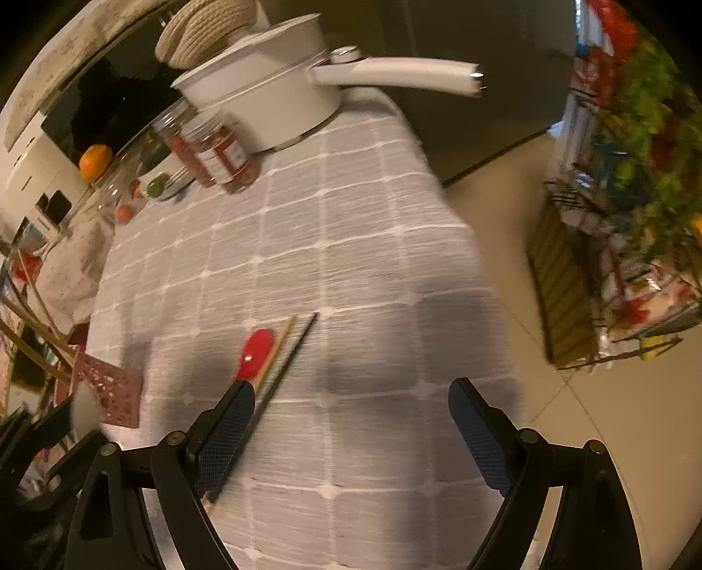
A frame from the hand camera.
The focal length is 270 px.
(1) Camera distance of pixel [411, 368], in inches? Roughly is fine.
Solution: Around 7 in.
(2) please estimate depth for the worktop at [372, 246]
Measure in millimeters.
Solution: 234 mm.
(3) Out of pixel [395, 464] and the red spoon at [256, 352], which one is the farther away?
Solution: That's the red spoon at [256, 352].
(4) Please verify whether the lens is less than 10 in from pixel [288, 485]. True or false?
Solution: True.
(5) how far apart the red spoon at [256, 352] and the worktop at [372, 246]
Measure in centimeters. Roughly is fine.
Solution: Close to 13 cm.
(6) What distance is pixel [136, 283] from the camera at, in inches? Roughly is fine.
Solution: Around 12 in.
